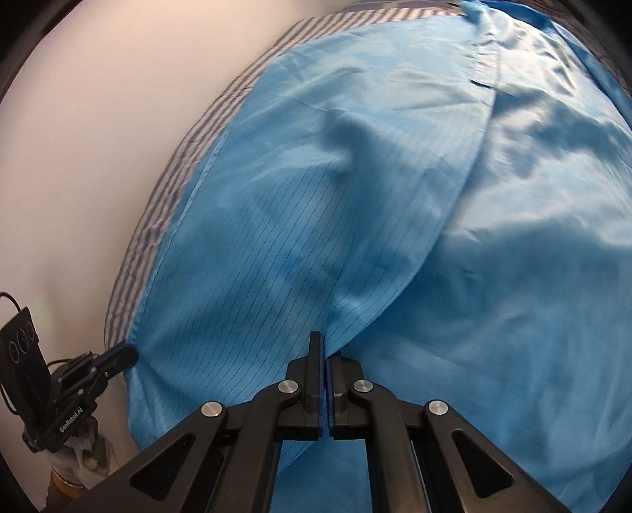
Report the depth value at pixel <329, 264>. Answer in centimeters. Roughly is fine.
13 centimeters

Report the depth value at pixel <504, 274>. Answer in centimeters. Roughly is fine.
10 centimeters

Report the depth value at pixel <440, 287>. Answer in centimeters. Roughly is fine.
11 centimeters

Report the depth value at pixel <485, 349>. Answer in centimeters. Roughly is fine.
10 centimeters

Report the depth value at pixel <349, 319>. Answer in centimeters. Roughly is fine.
11 centimeters

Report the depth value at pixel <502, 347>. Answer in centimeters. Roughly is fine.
9 centimeters

